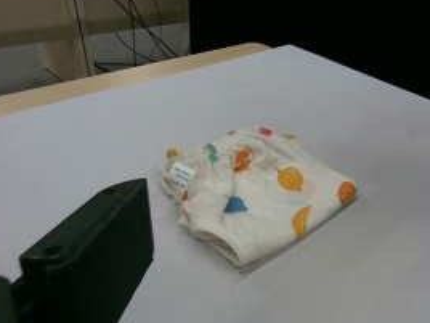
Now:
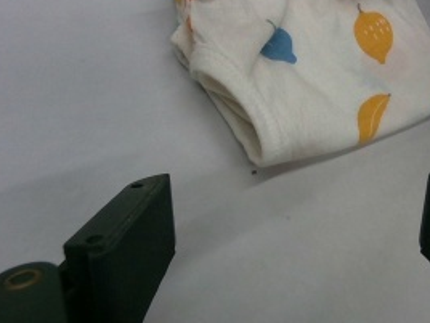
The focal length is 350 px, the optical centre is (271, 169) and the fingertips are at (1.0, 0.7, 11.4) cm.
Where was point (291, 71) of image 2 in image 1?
[245, 214]
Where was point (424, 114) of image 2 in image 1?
[335, 208]
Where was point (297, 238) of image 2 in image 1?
[276, 298]
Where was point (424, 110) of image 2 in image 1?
[333, 205]
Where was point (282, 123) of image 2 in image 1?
[244, 239]
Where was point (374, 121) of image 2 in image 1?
[303, 222]
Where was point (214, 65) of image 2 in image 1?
[201, 224]
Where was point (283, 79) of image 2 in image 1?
[241, 219]
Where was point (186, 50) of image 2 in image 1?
[187, 224]
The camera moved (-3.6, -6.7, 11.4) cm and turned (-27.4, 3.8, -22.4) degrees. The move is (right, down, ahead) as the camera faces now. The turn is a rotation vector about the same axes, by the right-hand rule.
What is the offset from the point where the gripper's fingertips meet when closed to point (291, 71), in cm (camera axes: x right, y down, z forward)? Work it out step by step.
Same point in image 1: (245, 214)
Lens distortion: small
Corrected for the turn = (245, 214) rotated by (27.4, -3.8, 22.4) degrees = (237, 26)
Parallax in x = 237 - 291 = -54 px
Pixels from centre = 237 - 271 = -34 px
Depth = (focal length * move right - pixels from centre * move ahead) / parallax = (350 * (-3.6) - (-34) * 11.4) / (-54) = (-1260 - (-387.6)) / (-54) = -872.4 / (-54) = 16.2 cm
Right of the camera = (x - centre x) * depth / focal length = (291 - 271) * 16.2 / 350 = 0.9 cm
Down from the camera = (y - centre y) * depth / focal length = (71 - 169) * 16.2 / 350 = -4.5 cm
Offset = (right, down, depth) - fingertips = (0.9, -4.5, 16.2) - (1.0, 0.7, 11.4) = (-0.1, -5.2, 4.8) cm
Between the fingers? no
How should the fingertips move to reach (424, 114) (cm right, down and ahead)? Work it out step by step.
Same point in image 1: (335, 208)
Lens distortion: small
Corrected for the turn = (335, 208) rotated by (27.4, -3.8, 22.4) degrees = (327, 58)
Parallax in x = 327 - 424 = -97 px
Pixels from centre = 327 - 271 = 56 px
Depth = (focal length * move right - pixels from centre * move ahead) / parallax = (350 * (-3.6) - 56 * 11.4) / (-97) = (-1260 - 638.4) / (-97) = -1898.4 / (-97) = 19.6 cm
Right of the camera = (x - centre x) * depth / focal length = (424 - 271) * 19.6 / 350 = 8.6 cm
Down from the camera = (y - centre y) * depth / focal length = (114 - 169) * 19.6 / 350 = -3.1 cm
Offset = (right, down, depth) - fingertips = (8.6, -3.1, 19.6) - (1.0, 0.7, 11.4) = (7.6, -3.8, 8.2) cm
Between the fingers? no
